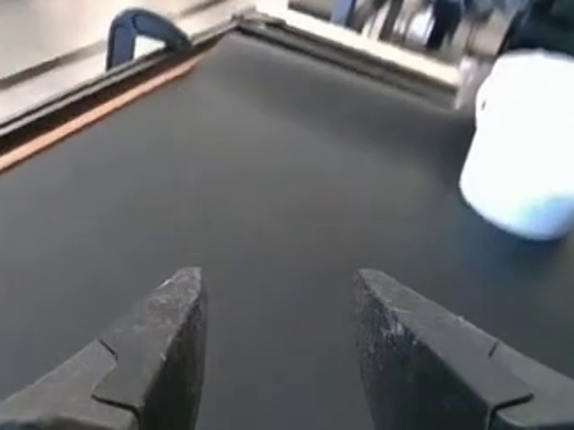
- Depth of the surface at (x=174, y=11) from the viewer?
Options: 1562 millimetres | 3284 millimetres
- 3284 millimetres
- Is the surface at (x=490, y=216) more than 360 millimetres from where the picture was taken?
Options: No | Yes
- Yes
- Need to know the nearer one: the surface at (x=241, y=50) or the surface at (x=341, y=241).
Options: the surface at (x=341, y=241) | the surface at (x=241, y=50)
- the surface at (x=341, y=241)
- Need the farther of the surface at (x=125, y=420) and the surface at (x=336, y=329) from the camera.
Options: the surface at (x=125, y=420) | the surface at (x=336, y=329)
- the surface at (x=336, y=329)
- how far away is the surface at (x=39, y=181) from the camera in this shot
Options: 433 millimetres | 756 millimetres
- 433 millimetres
